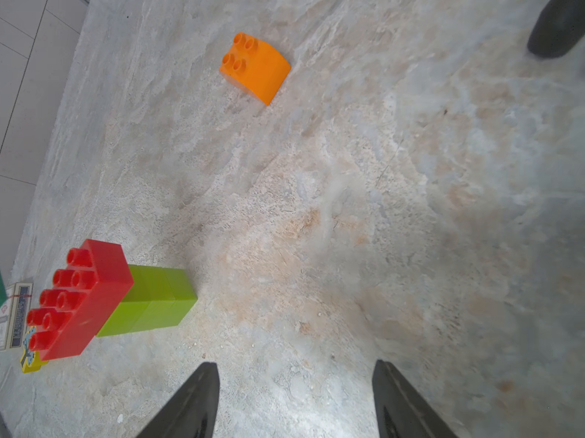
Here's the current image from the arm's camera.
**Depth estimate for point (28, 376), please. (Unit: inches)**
approximately 13 in

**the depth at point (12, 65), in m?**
approximately 0.47 m

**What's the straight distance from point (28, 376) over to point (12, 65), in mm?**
approximately 511 mm

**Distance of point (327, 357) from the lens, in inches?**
approximately 5 in

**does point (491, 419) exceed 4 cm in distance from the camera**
yes

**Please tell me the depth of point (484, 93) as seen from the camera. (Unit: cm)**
approximately 13 cm

